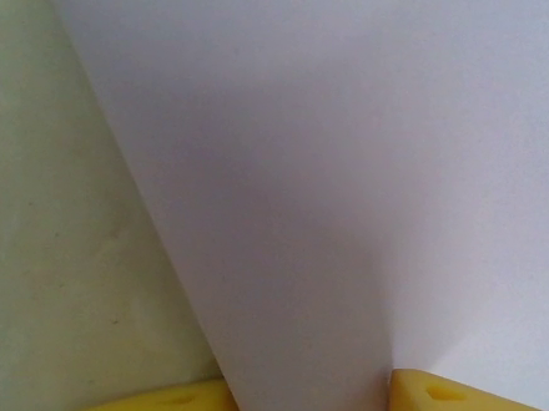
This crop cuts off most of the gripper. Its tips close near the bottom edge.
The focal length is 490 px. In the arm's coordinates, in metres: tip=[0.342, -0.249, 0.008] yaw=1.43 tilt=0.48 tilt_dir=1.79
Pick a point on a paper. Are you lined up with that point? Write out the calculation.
Paper: at (341, 94)
Spot straight below the gripper: (307, 392)
Gap right in the image ≈ 0.001 m
Gap up in the image ≈ 0.056 m
Image right, in the arm's axes = (cos(yaw), sin(yaw)) = (cos(1.43), sin(1.43)) = (0.140, 0.990)
Image up, in the arm's axes = (-sin(yaw), cos(yaw)) = (-0.990, 0.140)
Move = gap right * image right + gap up * image up = 0.001 * (0.140, 0.990) + 0.056 * (-0.990, 0.140) = (-0.055, 0.009) m
Target = tip + move = (0.342, -0.249) + (-0.055, 0.009) = (0.287, -0.240) m
Distance to move = sqrt((-0.055)^2 + 0.009^2) = 0.056 m
Lined up (within 0.02 m)? 0.056 >= 0.02, so no
